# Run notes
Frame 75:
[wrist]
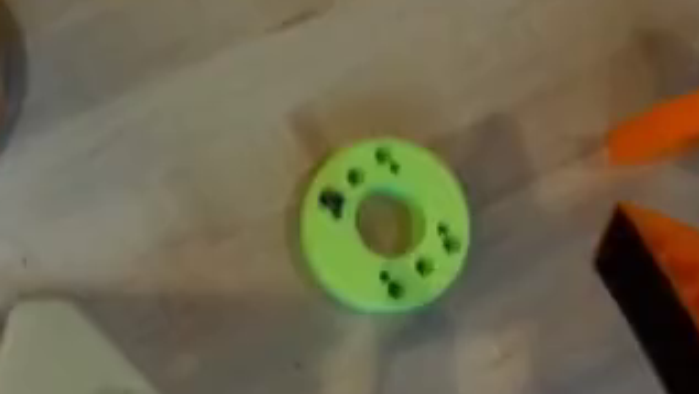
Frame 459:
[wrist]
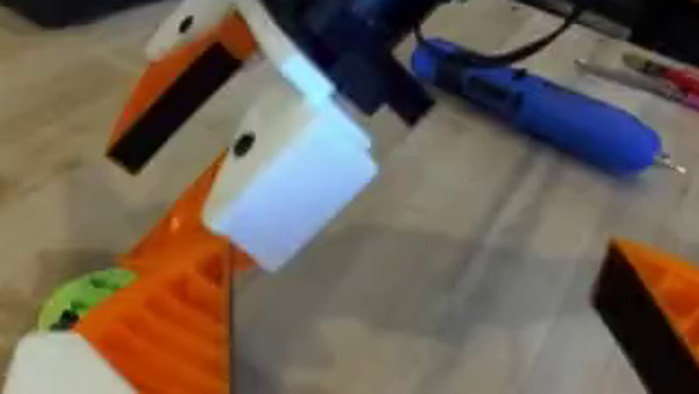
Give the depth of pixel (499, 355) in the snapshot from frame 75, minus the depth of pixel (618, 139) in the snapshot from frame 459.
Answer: -20.8cm
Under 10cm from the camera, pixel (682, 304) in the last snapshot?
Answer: no
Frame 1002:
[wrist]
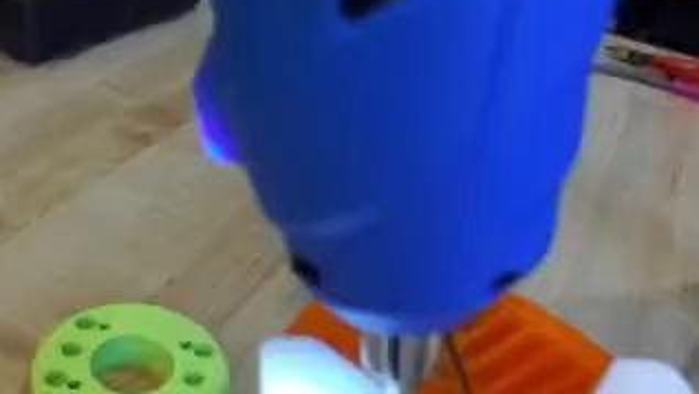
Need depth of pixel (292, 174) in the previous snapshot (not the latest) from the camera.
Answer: 26.2cm
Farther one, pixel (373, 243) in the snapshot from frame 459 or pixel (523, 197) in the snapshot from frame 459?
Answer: pixel (523, 197) in the snapshot from frame 459
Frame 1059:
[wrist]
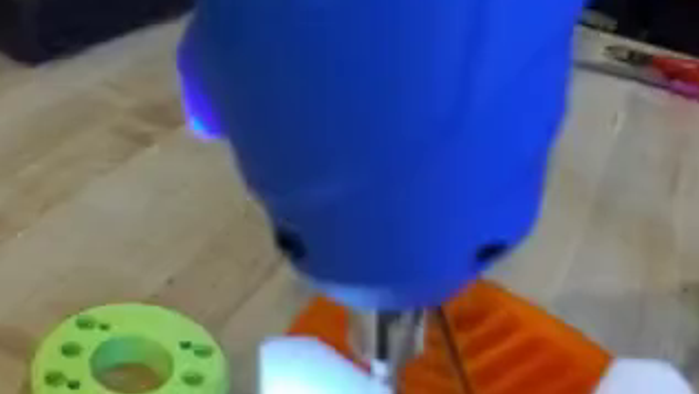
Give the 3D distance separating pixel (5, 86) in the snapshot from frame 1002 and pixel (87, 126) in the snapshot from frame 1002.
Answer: 8.5cm
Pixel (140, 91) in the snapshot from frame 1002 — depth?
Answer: 62.3cm
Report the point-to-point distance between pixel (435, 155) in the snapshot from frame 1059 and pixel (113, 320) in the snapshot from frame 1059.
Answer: 29.7cm
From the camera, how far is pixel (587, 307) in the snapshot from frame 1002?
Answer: 50.0cm
